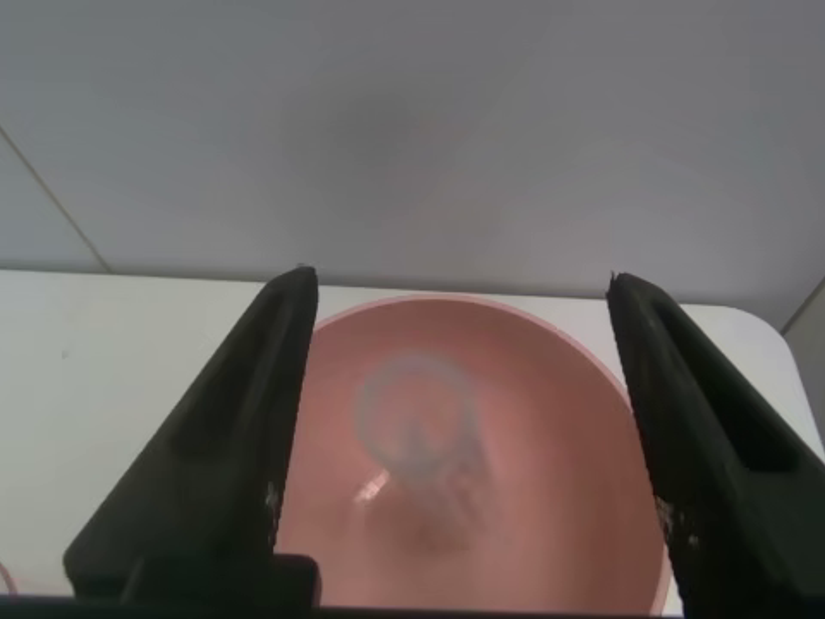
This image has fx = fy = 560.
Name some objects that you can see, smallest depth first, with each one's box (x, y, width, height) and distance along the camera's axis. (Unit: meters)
- pink bowl: [277, 297, 386, 317]; 0.202 m
- clear plastic cup: [354, 352, 136, 183]; 0.242 m

